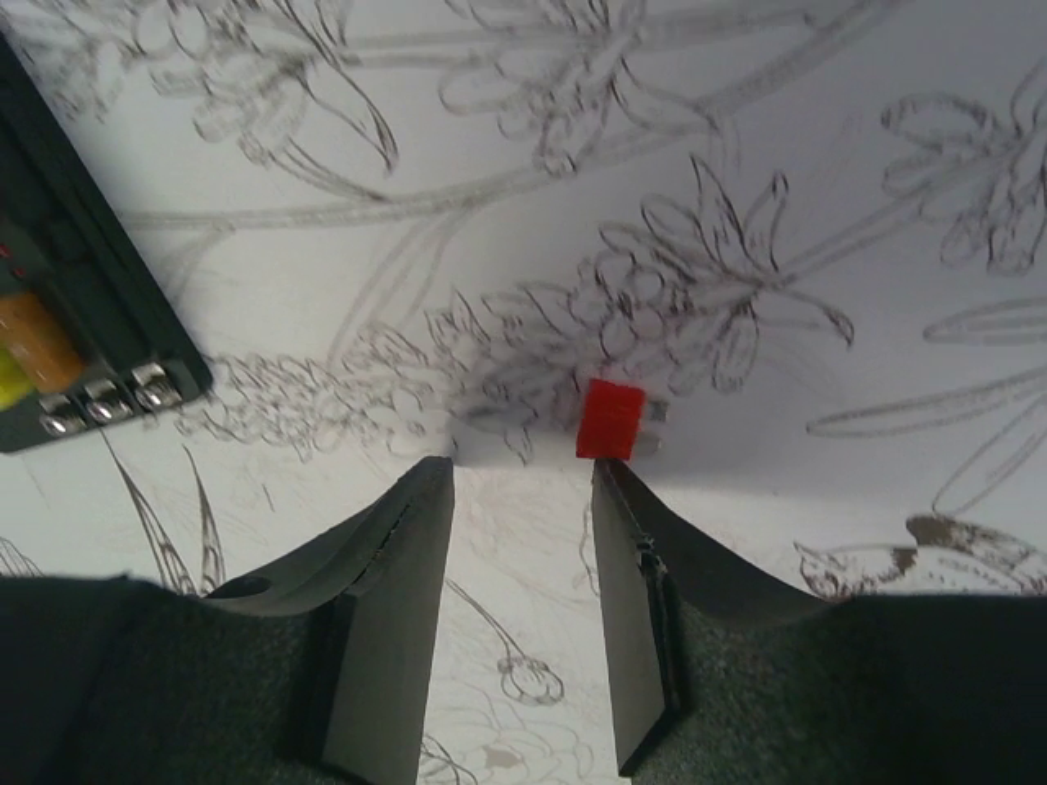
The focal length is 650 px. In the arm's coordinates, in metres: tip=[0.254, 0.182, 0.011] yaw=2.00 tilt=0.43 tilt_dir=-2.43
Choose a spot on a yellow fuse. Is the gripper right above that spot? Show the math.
Yellow fuse: at (17, 385)
Spot straight below the gripper: (508, 460)
Gap right in the picture ≈ -0.097 m
Gap up in the picture ≈ 0.028 m
Picture right, in the arm's axes = (cos(yaw), sin(yaw)) = (cos(2.00), sin(2.00)) = (-0.416, 0.909)
Picture up, in the arm's axes = (-sin(yaw), cos(yaw)) = (-0.909, -0.416)
Move = gap right × picture right + gap up × picture up = -0.097 × (-0.416, 0.909) + 0.028 × (-0.909, -0.416) = (0.015, -0.100) m
Target = tip + move = (0.254, 0.182) + (0.015, -0.100) = (0.269, 0.082) m
Distance to move = √(0.015² + (-0.100)²) = 0.101 m
Lined up (within 0.02 m)? 0.101 ≥ 0.02, so no
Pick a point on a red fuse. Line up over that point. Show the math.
Red fuse: at (612, 412)
Spot straight below the gripper: (508, 460)
Gap right in the picture ≈ 0.024 m
Gap up in the picture ≈ 0.016 m
Picture right, in the arm's axes = (cos(yaw), sin(yaw)) = (cos(2.00), sin(2.00)) = (-0.416, 0.909)
Picture up, in the arm's axes = (-sin(yaw), cos(yaw)) = (-0.909, -0.416)
Move = gap right × picture right + gap up × picture up = 0.024 × (-0.416, 0.909) + 0.016 × (-0.909, -0.416) = (-0.025, 0.015) m
Target = tip + move = (0.254, 0.182) + (-0.025, 0.015) = (0.229, 0.197) m
Distance to move = √((-0.025)² + 0.015²) = 0.029 m
Lined up before the move (within 0.02 m)? 0.029 ≥ 0.02, so no
